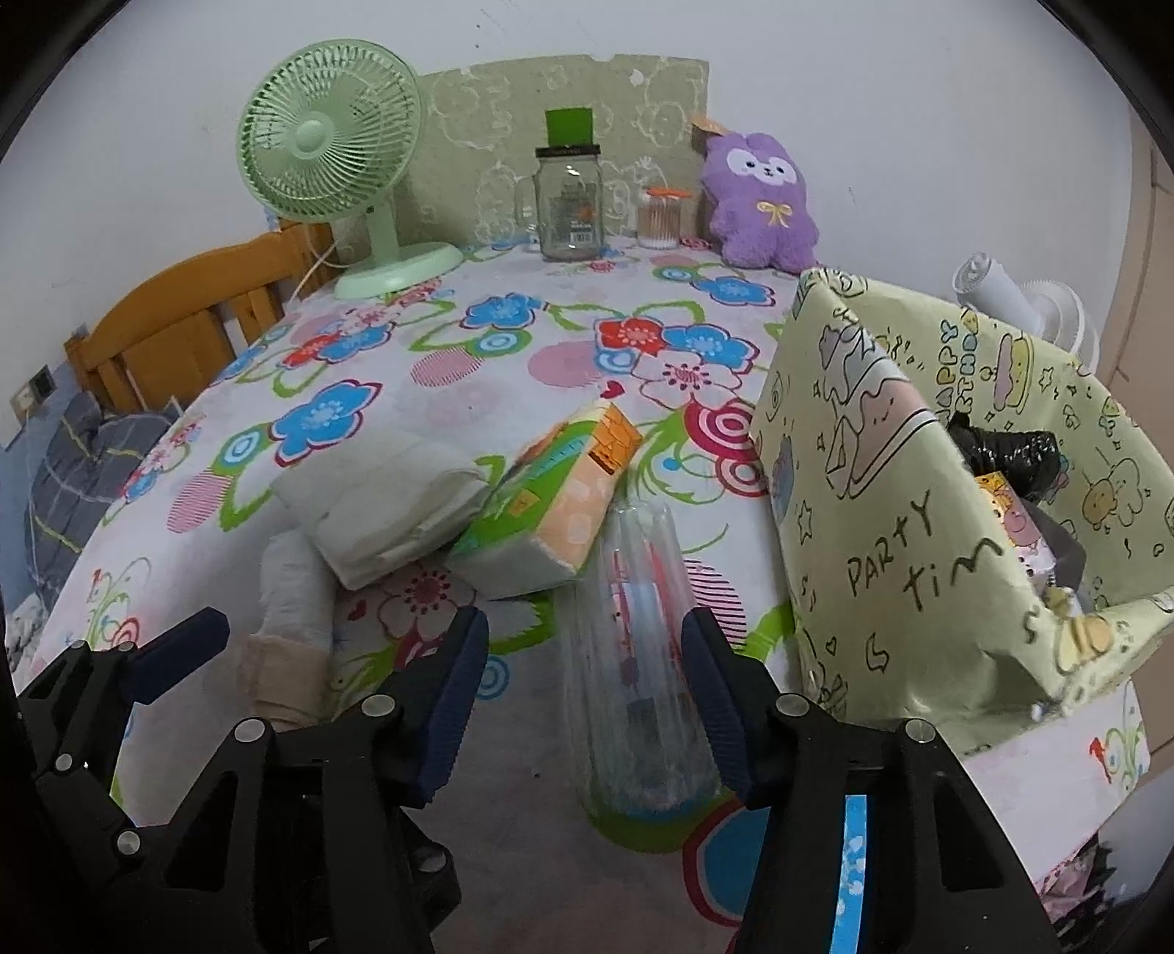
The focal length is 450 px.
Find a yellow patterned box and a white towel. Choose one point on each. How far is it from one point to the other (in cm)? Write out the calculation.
Yellow patterned box: pixel (532, 538), depth ~ 12.7 cm
White towel: pixel (389, 494), depth ~ 16.4 cm
Difference in the image plane ~ 6.2 cm
Depth difference = 16.4 - 12.7 = 3.7 cm
Total distance = sqrt(difference in the image plane**2 + depth difference**2) = sqrt(6.2**2 + 3.7**2) = 7.2 cm
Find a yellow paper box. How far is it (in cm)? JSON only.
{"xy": [919, 614], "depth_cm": 6.8}
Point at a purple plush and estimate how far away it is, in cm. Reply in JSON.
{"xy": [760, 220], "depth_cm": 41.2}
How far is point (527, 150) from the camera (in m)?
0.473
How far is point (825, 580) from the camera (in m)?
0.116
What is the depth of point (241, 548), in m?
0.188
